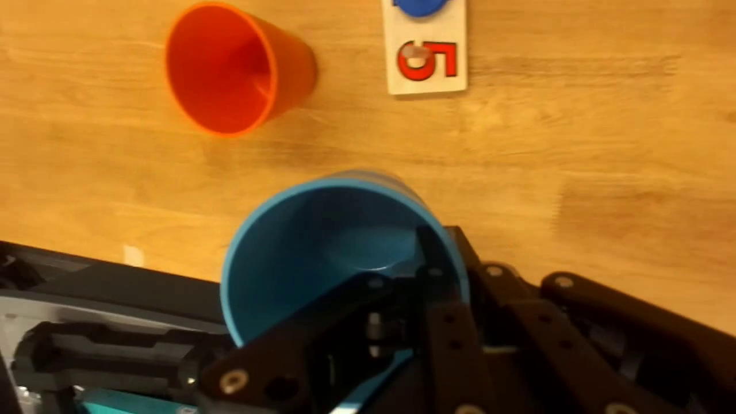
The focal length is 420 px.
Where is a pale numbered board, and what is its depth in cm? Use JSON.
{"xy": [435, 73], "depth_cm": 28.4}
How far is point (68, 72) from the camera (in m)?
0.389
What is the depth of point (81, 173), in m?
0.426
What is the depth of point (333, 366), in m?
0.102
